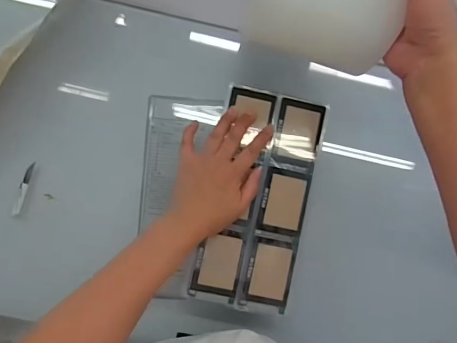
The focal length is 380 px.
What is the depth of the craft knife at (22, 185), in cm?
55.6
